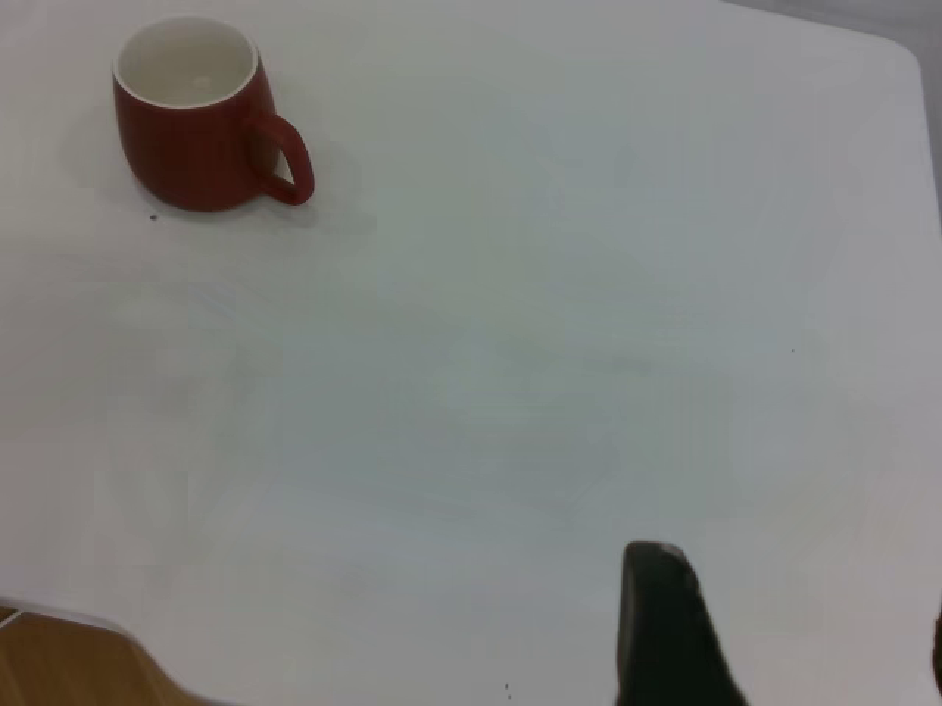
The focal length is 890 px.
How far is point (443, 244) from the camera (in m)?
0.587
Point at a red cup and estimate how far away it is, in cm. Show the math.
Position in the image: (193, 140)
Edge pixels: (129, 161), (270, 92)
Span in the image = sqrt((270 - 129)^2 + (161 - 92)^2) = 157 px
Actual span ≈ 9.8 cm
Depth = focal length * actual span / span in the image = 890 * 9.8 / 157 = 55.6 cm
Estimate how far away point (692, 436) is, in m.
0.532
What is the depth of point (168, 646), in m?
0.446
